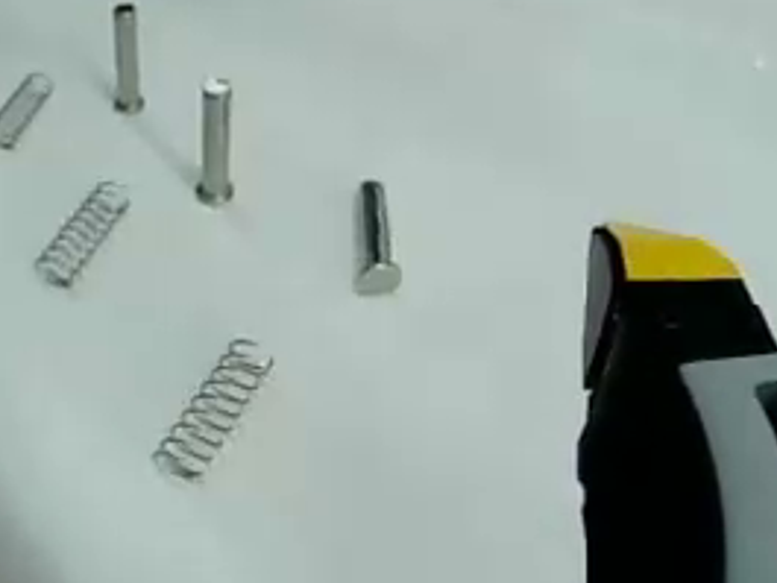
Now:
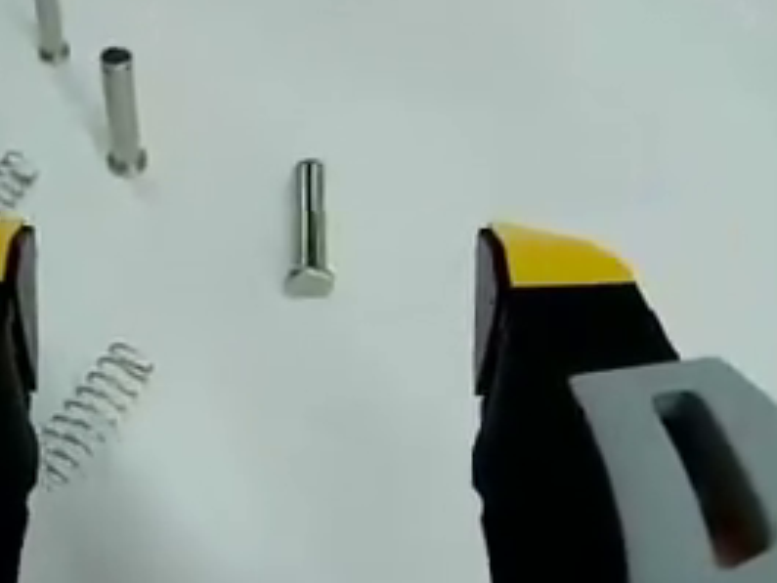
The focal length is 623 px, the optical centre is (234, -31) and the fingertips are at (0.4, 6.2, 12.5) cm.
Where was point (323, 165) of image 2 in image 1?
[383, 186]
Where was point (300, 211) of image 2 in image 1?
[367, 226]
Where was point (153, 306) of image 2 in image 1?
[252, 310]
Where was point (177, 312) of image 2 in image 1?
[272, 314]
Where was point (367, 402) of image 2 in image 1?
[448, 380]
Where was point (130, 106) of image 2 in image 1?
[223, 141]
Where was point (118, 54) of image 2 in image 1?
[212, 93]
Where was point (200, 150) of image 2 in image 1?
[274, 181]
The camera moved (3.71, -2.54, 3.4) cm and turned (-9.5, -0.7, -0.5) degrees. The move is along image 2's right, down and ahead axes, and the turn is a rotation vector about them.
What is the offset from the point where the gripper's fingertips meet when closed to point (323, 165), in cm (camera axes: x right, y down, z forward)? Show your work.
Match in image 1: (383, 186)
Lens distortion: too large to triangulate
Depth by eye: about 25.2 cm
Right of the camera: about 3.8 cm
Down from the camera: about 8.3 cm
From the fingertips = (right, down, depth) - fingertips = (3.8, 8.3, 25.2) - (0.4, 6.2, 12.5) = (3.4, 2.1, 12.7) cm
If I closed now, would that point be between the fingertips? no
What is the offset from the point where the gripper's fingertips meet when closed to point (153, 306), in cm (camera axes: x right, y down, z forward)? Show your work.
Match in image 1: (252, 310)
Lens distortion: large, but it mostly cancels out here
Corrected for the turn = (252, 310) rotated by (9.5, 0.7, 0.5) degrees = (256, 186)
Shift in y = 186 - 306 = -120 px
Pixels from centre = 186 - (-31) = 217 px
Depth = (focal length * move down - pixels from centre * move ahead) / shift = (623 * (-2.54) - 217 * 3.4) / (-120) = (-1582.42 - 737.8) / (-120) = -2320.22 / (-120) = 19.3 cm
Right of the camera: about -2.8 cm
Down from the camera: about 11.8 cm
From the fingertips = (right, down, depth) - fingertips = (-2.8, 11.8, 19.3) - (0.4, 6.2, 12.5) = (-3.2, 5.6, 6.8) cm
If I closed now, would that point be between the fingertips? no
